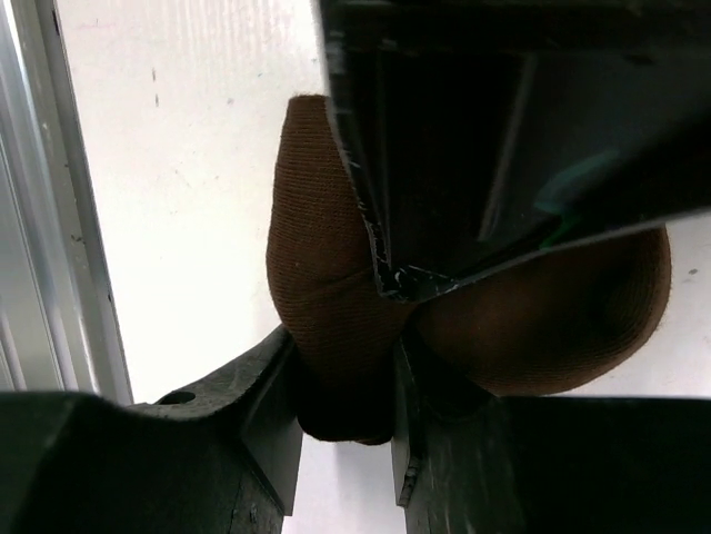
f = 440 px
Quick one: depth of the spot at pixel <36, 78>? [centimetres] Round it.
15 centimeters

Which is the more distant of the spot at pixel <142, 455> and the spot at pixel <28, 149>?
the spot at pixel <28, 149>

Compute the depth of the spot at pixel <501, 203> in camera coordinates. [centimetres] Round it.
8 centimeters

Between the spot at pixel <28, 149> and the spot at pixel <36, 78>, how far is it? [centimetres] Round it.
3 centimeters

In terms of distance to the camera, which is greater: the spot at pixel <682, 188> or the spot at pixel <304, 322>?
the spot at pixel <304, 322>

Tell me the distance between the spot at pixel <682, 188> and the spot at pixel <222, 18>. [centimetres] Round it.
13 centimeters

